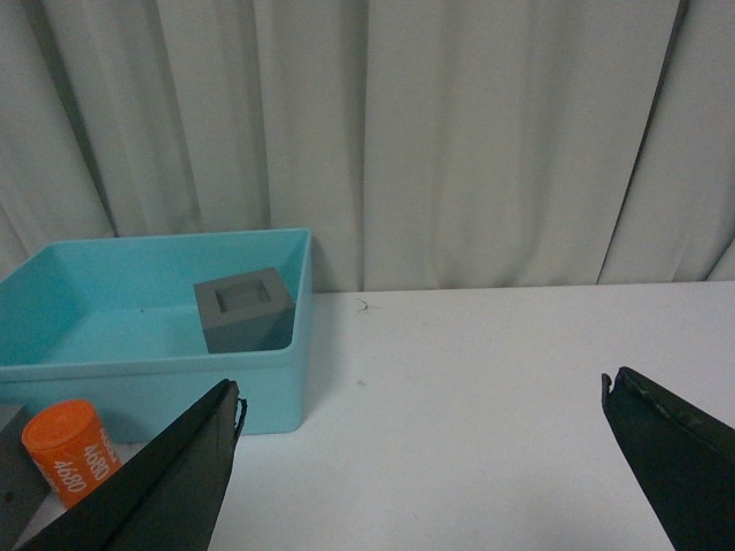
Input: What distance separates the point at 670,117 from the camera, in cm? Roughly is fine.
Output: 49 cm.
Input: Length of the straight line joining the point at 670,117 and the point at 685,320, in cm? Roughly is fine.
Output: 25 cm.
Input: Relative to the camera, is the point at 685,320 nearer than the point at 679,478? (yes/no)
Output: No.
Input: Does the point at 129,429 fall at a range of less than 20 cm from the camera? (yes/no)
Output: No.
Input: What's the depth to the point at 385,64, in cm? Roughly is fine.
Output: 46 cm.
